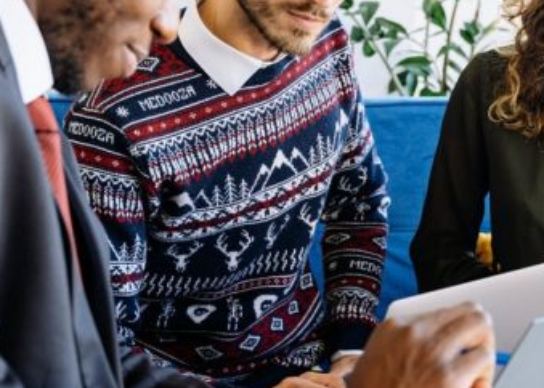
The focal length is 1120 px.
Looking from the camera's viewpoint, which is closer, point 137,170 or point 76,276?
point 76,276

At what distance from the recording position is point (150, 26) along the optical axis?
104 cm

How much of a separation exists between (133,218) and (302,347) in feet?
1.26

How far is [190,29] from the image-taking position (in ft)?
5.15

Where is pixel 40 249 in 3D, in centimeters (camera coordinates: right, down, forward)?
(-18, 4, 87)

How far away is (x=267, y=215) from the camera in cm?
164

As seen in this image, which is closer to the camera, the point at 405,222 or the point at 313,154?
the point at 313,154

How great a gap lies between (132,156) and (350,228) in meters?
0.47

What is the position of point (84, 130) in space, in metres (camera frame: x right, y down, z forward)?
(-0.25, -0.08, 1.50)

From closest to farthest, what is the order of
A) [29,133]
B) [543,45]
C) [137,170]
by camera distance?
[29,133] < [137,170] < [543,45]

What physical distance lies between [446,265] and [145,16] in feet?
3.08

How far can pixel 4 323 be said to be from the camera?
2.88 ft

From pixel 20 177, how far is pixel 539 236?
42.0 inches

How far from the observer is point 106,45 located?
3.29 ft

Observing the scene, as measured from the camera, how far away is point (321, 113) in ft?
5.59

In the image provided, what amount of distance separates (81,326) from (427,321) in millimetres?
294

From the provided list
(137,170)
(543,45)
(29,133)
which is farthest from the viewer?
(543,45)

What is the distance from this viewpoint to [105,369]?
100 centimetres

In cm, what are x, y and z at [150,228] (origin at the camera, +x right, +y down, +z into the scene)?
(-17, 5, 157)

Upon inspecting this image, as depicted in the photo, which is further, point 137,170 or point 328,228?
point 328,228

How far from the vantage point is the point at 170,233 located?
61.6 inches

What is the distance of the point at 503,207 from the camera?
5.81 feet

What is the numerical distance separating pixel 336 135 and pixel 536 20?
0.41 meters
